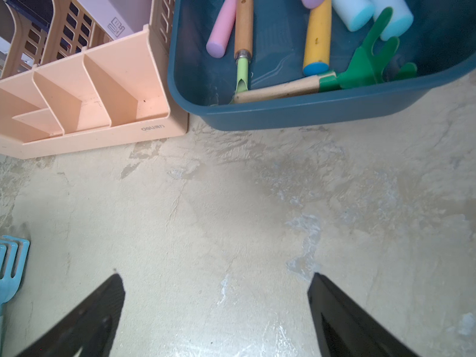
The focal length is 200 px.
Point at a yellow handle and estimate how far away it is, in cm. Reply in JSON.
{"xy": [317, 37], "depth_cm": 20.9}
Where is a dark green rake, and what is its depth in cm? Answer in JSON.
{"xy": [368, 67], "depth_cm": 20.9}
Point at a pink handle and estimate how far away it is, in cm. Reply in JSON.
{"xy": [221, 31], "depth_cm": 26.1}
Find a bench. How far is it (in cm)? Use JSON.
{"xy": [213, 201], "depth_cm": 23.5}
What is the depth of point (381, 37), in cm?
20.7
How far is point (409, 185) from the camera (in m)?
0.182
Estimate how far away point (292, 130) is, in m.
0.227
